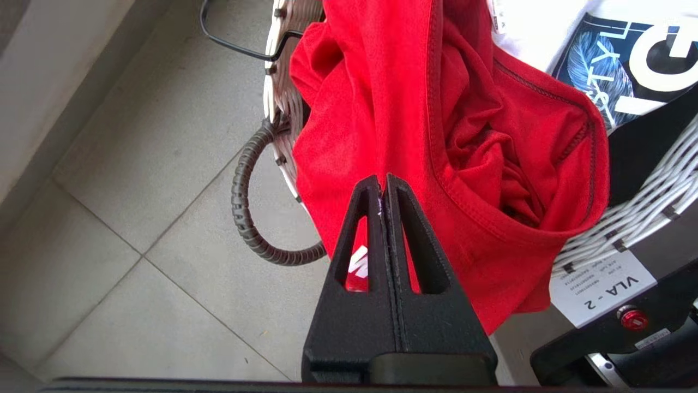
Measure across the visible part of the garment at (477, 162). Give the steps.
True size: about 22.6 cm
Edge pixels: (289, 69), (596, 221)
Size in the image = sqrt((596 - 289)^2 + (221 - 69)^2) = 343 px
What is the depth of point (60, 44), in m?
0.434
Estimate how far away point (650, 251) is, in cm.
37.6
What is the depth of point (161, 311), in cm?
81.7
